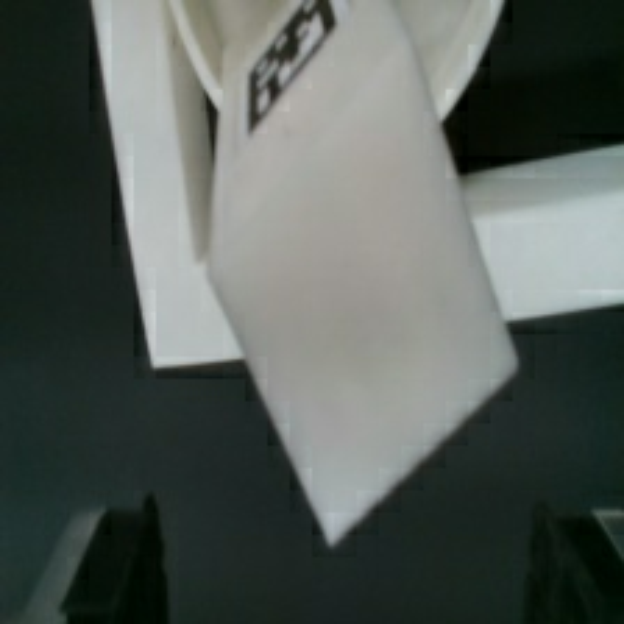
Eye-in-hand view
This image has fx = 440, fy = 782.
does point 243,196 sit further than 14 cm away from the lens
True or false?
False.

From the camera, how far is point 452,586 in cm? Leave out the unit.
19.8

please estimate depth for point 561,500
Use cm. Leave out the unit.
18.6

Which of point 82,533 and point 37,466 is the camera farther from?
point 37,466

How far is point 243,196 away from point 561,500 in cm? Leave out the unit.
17.3

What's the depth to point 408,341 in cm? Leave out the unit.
6.5

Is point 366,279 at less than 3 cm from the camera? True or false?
False.

